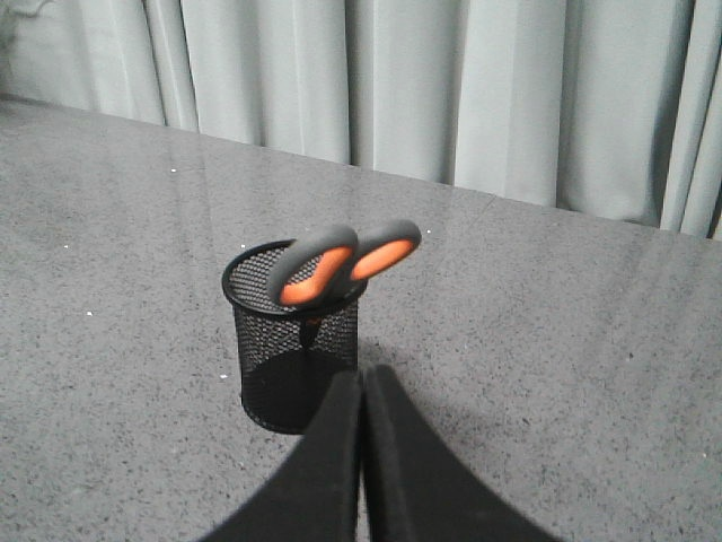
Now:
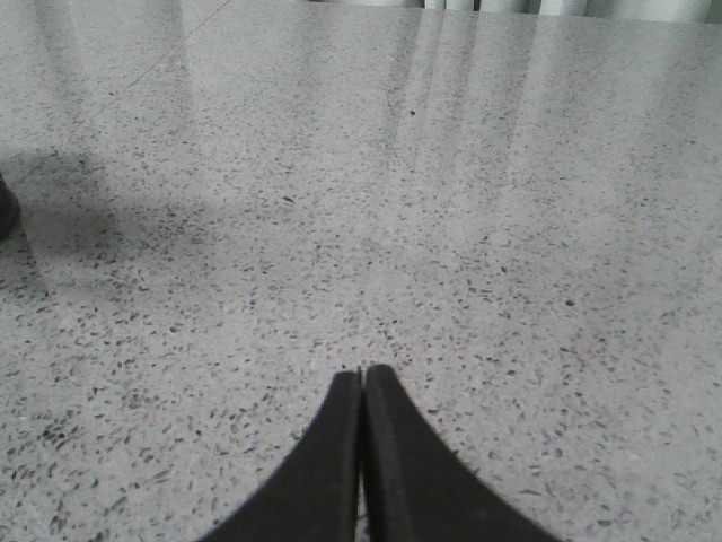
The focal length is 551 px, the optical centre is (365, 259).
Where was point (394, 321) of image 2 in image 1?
out of view
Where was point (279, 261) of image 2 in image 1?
[517, 477]
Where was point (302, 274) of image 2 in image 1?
[532, 494]
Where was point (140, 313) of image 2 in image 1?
hidden
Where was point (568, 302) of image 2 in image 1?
out of view
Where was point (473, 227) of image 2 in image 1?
[665, 487]
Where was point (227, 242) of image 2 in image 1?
[483, 450]
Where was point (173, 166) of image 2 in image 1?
[448, 372]
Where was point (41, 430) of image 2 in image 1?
out of view
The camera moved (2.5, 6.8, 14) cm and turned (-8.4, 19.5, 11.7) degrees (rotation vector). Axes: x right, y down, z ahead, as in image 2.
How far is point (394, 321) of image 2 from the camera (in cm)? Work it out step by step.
Match in image 1: out of view, so can't triangulate
Estimated depth: about 19.1 cm
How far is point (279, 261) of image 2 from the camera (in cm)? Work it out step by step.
Match in image 1: (517, 477)
Lens distortion: small
Without the rotation = (517, 477) rotated by (8.4, -19.5, -11.7) degrees = (354, 367)
Shift in y = 367 - 261 = 106 px
Pixels from centre = 367 - 259 = 108 px
Depth = (focal length * move down - pixels from centre * move ahead) / shift = (551 * 6.8 - 108 * 14) / 106 = (3746.8 - 1512) / 106 = 2234.8 / 106 = 21.1 cm
